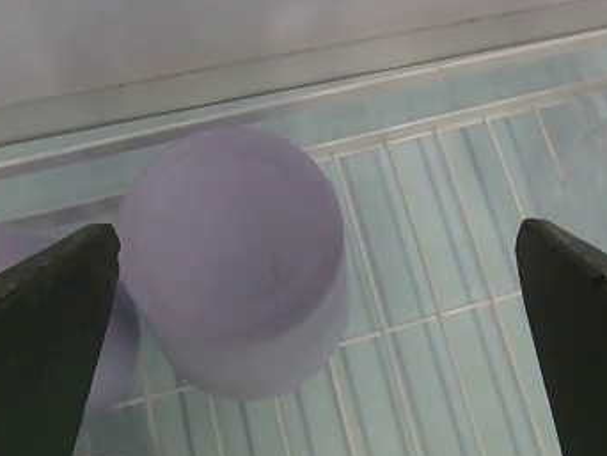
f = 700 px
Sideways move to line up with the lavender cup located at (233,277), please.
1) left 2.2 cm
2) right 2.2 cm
1) left 2.2 cm
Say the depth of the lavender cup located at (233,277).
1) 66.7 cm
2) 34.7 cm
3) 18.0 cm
3) 18.0 cm
